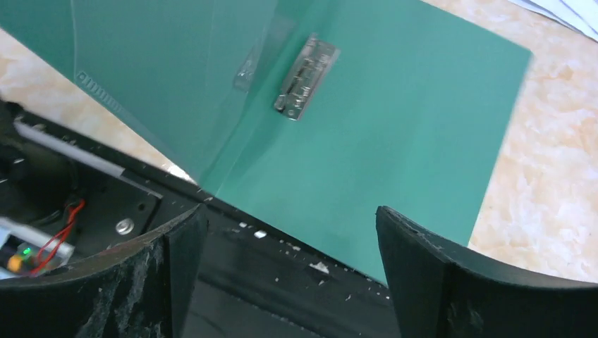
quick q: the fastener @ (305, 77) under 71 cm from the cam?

yes

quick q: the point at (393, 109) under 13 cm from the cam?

no

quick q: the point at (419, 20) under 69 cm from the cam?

yes

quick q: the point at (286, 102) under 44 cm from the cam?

yes

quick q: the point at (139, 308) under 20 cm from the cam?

yes

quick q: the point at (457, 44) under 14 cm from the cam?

no

